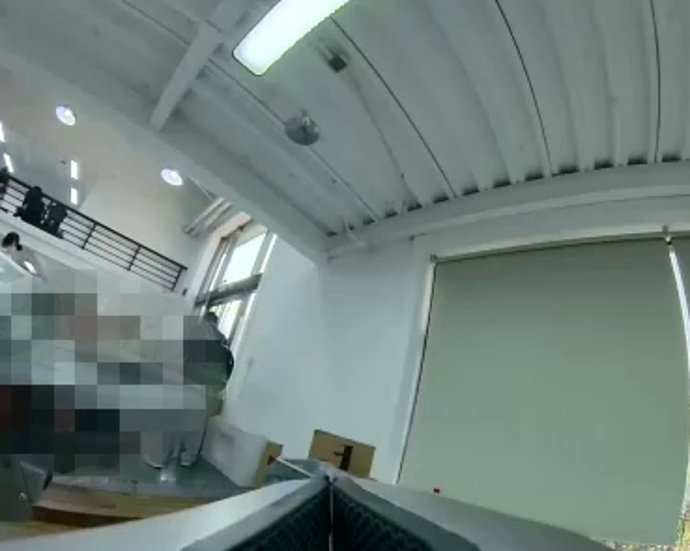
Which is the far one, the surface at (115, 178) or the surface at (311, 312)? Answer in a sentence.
From the camera's viewpoint, the farther of the surface at (115, 178) and the surface at (311, 312) is the surface at (115, 178).
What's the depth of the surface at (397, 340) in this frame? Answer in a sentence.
In camera coordinates, the surface at (397, 340) has a depth of 219 cm.
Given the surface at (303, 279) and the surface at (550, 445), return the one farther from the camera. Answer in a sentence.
For the surface at (303, 279) versus the surface at (550, 445), the deeper object is the surface at (303, 279).
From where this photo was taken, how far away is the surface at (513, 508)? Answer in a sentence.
Seen from the camera, the surface at (513, 508) lies at a depth of 123 cm.
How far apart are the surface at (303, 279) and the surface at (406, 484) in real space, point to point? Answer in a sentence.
The distance of the surface at (303, 279) from the surface at (406, 484) is about 251 cm.
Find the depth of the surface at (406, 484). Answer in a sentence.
By my estimate, the surface at (406, 484) is 171 cm from the camera.
